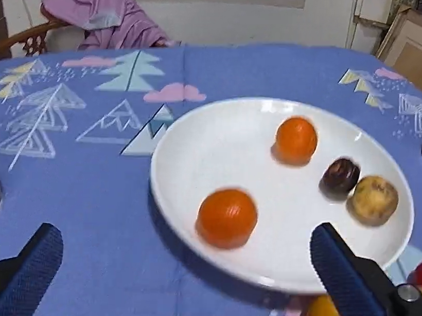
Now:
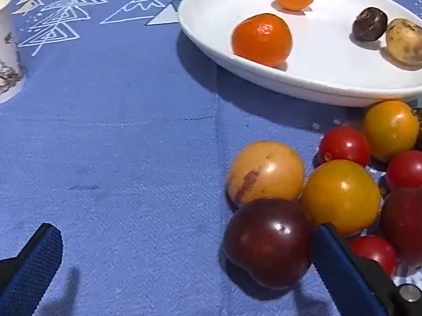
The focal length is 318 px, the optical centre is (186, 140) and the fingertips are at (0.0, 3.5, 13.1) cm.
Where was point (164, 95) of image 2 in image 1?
[132, 258]
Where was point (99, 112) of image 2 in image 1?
[71, 269]
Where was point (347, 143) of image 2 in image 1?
out of view
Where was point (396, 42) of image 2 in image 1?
[362, 204]
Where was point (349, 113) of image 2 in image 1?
[297, 297]
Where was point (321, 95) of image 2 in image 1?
[272, 288]
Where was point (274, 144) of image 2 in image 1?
out of view
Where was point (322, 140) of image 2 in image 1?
out of view
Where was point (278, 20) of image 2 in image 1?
[245, 199]
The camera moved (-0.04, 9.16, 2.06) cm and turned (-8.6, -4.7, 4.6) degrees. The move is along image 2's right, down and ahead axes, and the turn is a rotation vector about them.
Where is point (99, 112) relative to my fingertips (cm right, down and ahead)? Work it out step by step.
Match in image 1: (71, 269)
Lens distortion: too large to triangulate
Estimated depth ~ 22.5 cm
Right of the camera ~ -6.3 cm
Down from the camera ~ -2.1 cm
Offset = (right, down, depth) - fingertips = (-6.3, -2.1, 22.5) - (0.0, 3.5, 13.1) = (-6.3, -5.6, 9.4) cm
Would the fingertips close on that exact spot? no
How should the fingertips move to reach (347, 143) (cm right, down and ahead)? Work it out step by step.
Match in image 1: out of view, so can't triangulate
Estimated depth ~ 15.4 cm
Right of the camera ~ 8.6 cm
Down from the camera ~ 0.1 cm
Offset = (right, down, depth) - fingertips = (8.6, 0.1, 15.4) - (0.0, 3.5, 13.1) = (8.6, -3.4, 2.3) cm
Would the fingertips close on that exact spot? no
